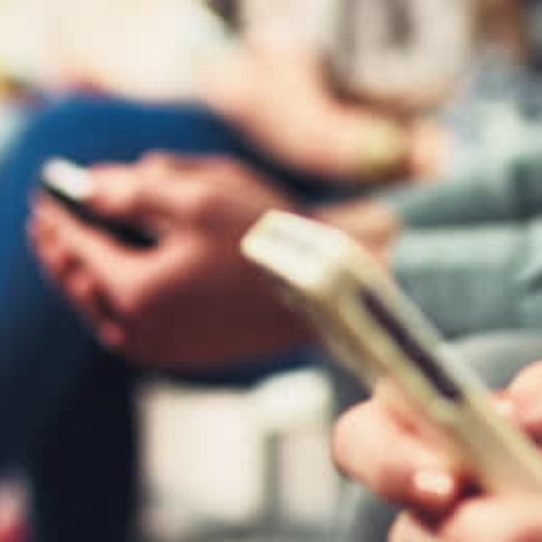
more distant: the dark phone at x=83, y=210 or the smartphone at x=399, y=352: The dark phone
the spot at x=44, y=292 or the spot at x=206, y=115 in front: The spot at x=44, y=292
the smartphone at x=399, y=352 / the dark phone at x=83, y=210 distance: 15.6 inches
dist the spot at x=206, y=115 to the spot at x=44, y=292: 8.7 inches
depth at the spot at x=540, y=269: 26.1 inches
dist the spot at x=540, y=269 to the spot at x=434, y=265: 2.1 inches
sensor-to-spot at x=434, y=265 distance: 27.0 inches
